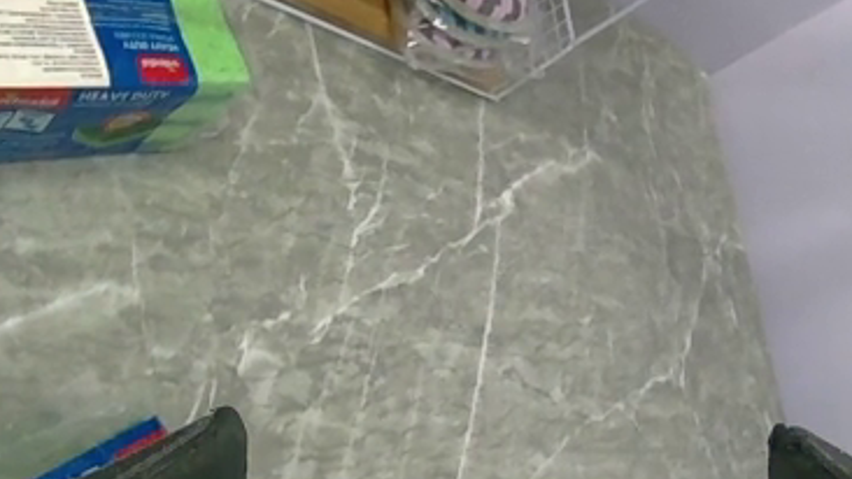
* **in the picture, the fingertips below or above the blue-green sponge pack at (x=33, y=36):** below
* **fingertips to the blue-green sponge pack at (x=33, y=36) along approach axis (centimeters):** 20.4
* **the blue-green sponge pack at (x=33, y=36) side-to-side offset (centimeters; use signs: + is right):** -17.8
